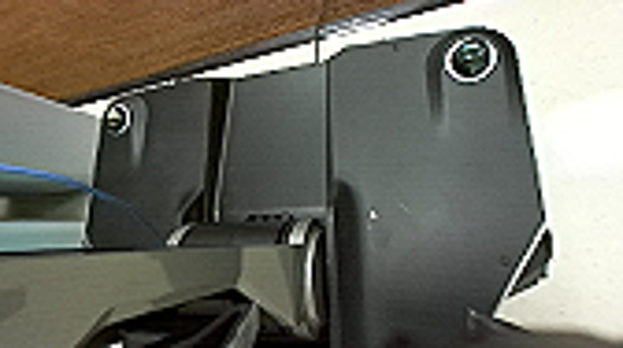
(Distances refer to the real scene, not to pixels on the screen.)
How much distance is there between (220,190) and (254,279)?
10.02 inches

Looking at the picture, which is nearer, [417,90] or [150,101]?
[417,90]

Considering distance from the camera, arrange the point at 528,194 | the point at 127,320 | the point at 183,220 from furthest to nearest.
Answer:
the point at 183,220
the point at 528,194
the point at 127,320

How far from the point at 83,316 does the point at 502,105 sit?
0.417 m

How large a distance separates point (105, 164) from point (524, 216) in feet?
1.975

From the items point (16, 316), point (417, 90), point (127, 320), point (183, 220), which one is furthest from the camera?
point (183, 220)

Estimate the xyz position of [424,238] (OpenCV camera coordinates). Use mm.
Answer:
(127, 73, 375)

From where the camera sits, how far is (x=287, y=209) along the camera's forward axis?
1.501 feet

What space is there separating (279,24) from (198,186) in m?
0.462

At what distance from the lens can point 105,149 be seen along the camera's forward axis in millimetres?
559

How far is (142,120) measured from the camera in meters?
0.548

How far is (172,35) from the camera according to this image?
84.7 cm

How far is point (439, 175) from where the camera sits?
38.6cm

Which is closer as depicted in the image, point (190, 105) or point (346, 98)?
point (346, 98)

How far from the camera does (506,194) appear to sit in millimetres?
362

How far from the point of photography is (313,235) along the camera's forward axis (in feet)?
1.112

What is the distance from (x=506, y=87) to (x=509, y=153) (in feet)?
0.256

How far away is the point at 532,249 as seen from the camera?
345mm

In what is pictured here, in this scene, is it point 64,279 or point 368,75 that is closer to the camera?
point 64,279

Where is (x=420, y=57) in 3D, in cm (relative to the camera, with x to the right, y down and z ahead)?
(13.7, -14.6, 41.7)

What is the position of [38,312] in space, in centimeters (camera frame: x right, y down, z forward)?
(-10.5, 5.4, 12.9)

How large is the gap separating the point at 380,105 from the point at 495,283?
9.35 inches

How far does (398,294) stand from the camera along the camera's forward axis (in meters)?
0.367
